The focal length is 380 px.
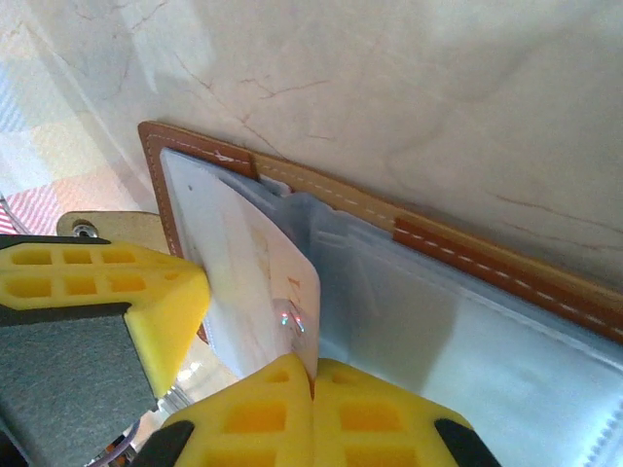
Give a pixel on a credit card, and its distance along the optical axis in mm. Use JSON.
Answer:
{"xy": [255, 283], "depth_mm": 107}

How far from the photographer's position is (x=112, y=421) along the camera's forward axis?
110mm

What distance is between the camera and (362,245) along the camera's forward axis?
7.6cm

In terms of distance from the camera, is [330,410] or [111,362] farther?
[111,362]

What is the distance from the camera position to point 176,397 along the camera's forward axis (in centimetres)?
29.9

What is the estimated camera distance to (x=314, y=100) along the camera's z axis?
7.9cm

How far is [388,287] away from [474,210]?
22mm

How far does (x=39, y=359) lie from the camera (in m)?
0.091

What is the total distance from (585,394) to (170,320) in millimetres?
102

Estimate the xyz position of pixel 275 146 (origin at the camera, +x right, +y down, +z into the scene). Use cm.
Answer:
(-0.8, -2.2, 9.4)

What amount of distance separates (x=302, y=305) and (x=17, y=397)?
7.3cm

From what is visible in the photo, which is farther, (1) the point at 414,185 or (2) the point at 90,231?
(2) the point at 90,231

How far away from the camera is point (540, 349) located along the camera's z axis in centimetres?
5.9

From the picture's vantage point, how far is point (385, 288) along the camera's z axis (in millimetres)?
76

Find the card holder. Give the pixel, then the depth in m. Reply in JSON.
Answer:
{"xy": [467, 258], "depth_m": 0.064}

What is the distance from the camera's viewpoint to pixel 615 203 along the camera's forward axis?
5.2 centimetres

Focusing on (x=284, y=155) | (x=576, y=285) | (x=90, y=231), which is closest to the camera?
(x=576, y=285)

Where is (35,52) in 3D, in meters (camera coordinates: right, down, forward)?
(-0.129, -0.087, 0.179)

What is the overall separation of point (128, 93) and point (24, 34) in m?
0.094
